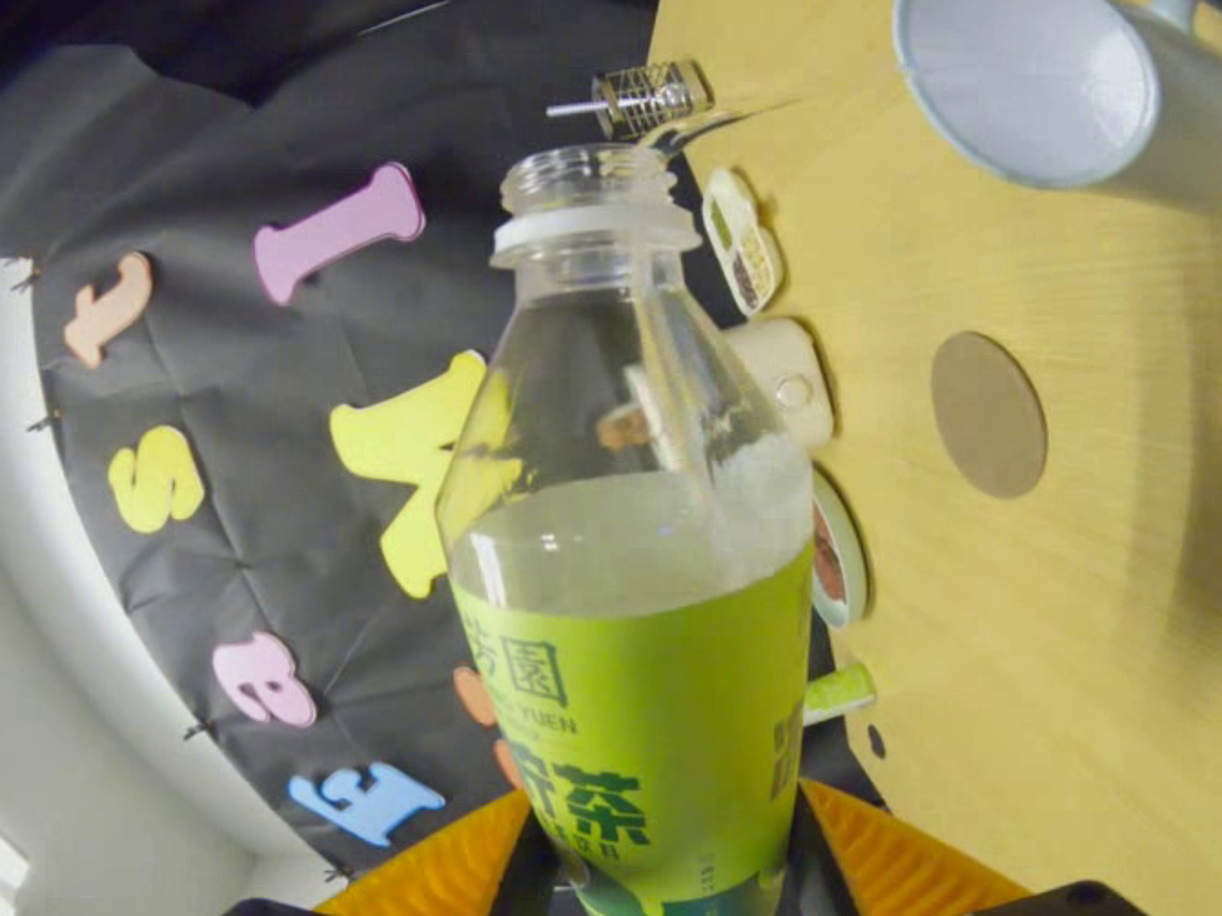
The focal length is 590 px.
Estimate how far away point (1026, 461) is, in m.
0.304
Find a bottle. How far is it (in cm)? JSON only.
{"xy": [629, 476], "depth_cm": 7.6}
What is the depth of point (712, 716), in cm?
8.5
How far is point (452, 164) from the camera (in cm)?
60.4
